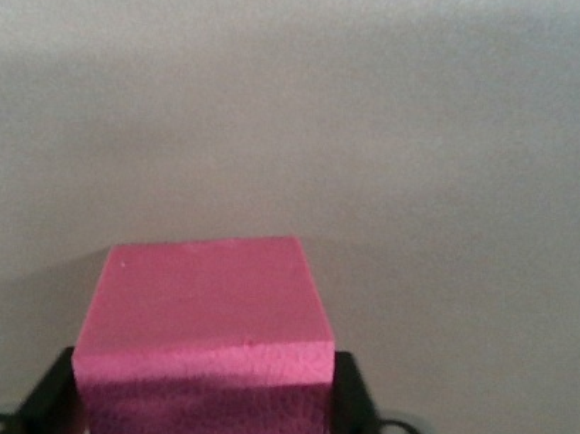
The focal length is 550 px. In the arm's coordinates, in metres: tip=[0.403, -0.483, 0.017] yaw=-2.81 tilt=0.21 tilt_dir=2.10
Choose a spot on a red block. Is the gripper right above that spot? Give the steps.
Red block: pixel (206, 385)
Where the gripper would land: (208, 391)
Gap right in the picture ≈ 0.001 m
Gap up in the picture ≈ 0.024 m
Picture right, in the arm's axes = (cos(yaw), sin(yaw)) = (cos(-2.81), sin(-2.81)) = (-0.946, -0.326)
Picture up, in the arm's axes = (-sin(yaw), cos(yaw)) = (0.326, -0.946)
Move = gap right · picture right + gap up · picture up = 0.001 · (-0.946, -0.326) + 0.024 · (0.326, -0.946) = (0.007, -0.023) m
Goal = tip + move = (0.403, -0.483) + (0.007, -0.023) = (0.410, -0.506) m
Distance to move = √(0.007² + (-0.023)²) = 0.024 m
Lined up (within 0.02 m)? 0.024 ≥ 0.02, so no
